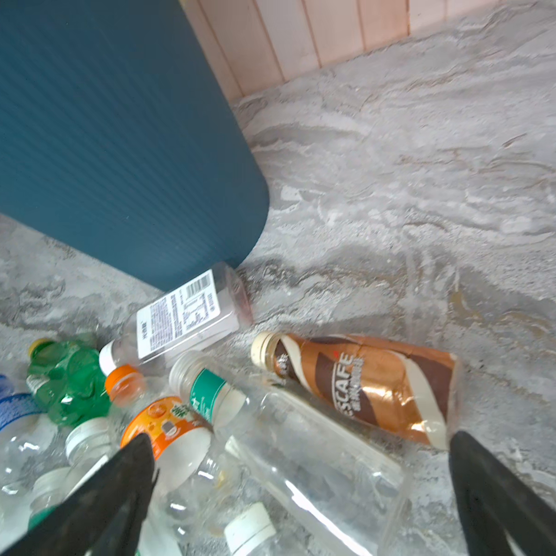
- In a copy of this image mirrored left-to-right, is the lime bottle at pixel <66, 379> to the left or right of the white-capped bottle at pixel <202, 311>?
A: right B: left
- A
- In photo terms, if a rope tied to the lime bottle at pixel <66, 379> is pulled leftwards, does the lime bottle at pixel <66, 379> move toward the centre or away from the centre?
A: toward the centre B: away from the centre
- B
